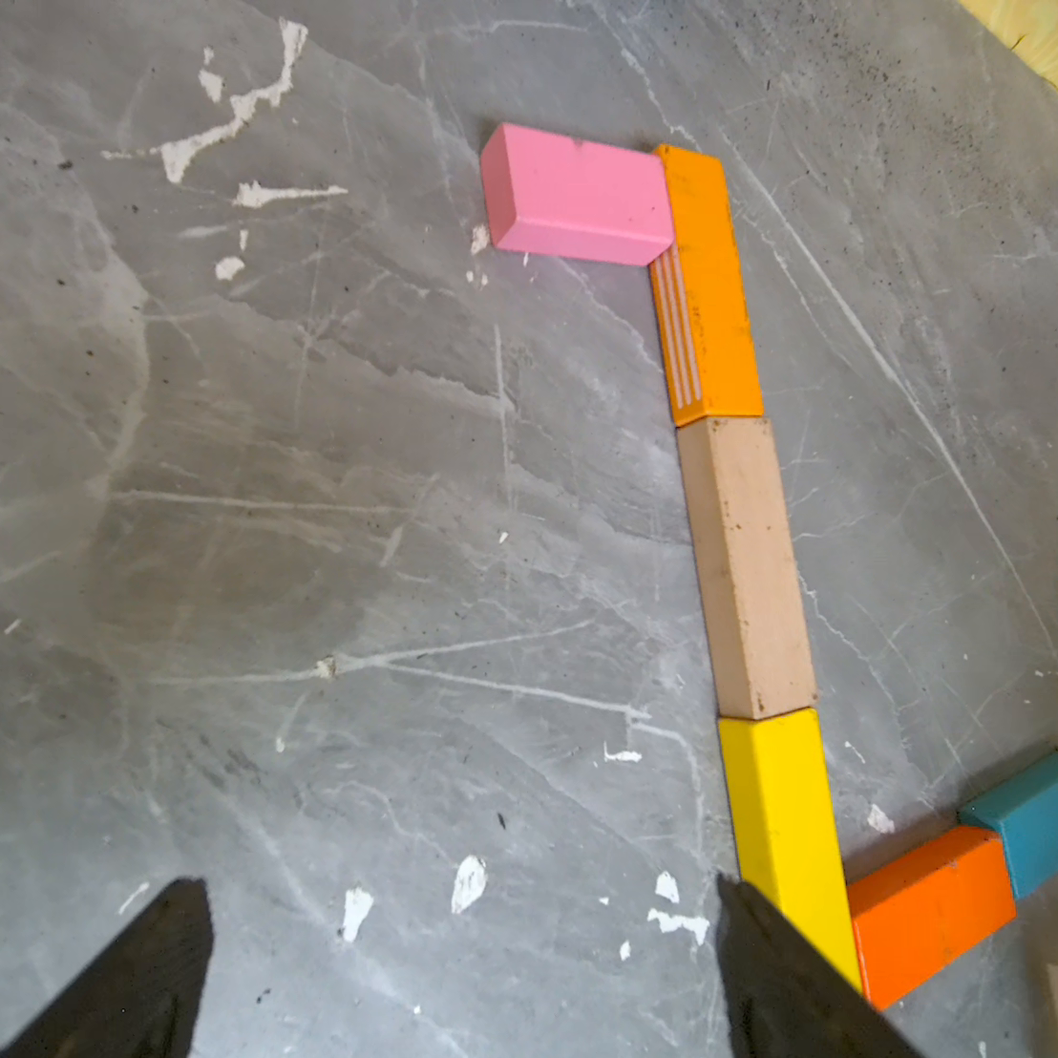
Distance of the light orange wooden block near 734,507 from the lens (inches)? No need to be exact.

It's about 8 in away.

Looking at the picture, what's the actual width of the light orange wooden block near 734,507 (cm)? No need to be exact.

3 cm, roughly.

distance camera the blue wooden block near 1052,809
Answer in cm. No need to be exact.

Somewhere near 25 cm.

